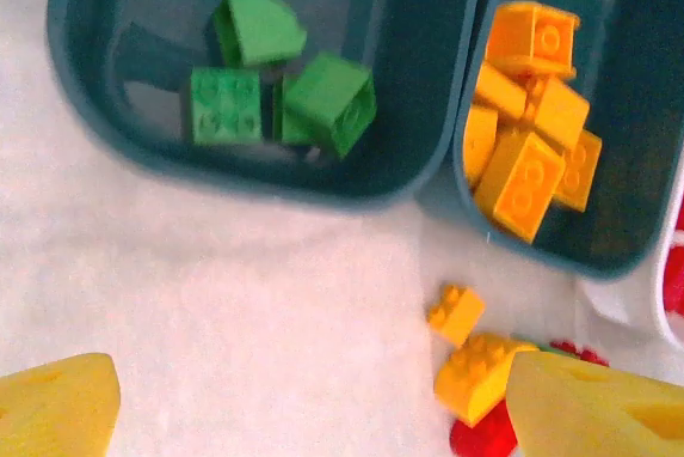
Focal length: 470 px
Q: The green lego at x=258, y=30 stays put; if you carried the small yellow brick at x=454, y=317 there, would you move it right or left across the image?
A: left
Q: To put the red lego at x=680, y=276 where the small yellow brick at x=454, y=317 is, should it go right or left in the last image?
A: left
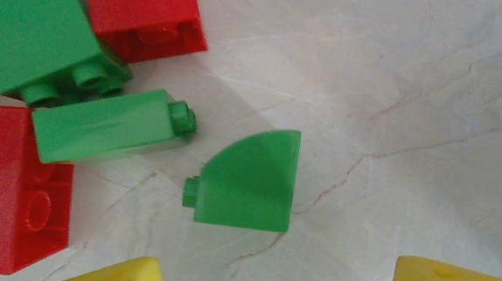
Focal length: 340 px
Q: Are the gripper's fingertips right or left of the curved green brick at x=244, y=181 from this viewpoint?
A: right
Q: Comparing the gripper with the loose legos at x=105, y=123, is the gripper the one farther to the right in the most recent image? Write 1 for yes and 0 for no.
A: 1
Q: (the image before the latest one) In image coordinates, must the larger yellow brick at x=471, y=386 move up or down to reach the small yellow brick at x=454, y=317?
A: up
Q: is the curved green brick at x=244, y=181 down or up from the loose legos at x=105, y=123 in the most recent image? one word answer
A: down
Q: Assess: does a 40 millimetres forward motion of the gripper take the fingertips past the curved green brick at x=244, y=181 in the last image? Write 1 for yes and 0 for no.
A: 1
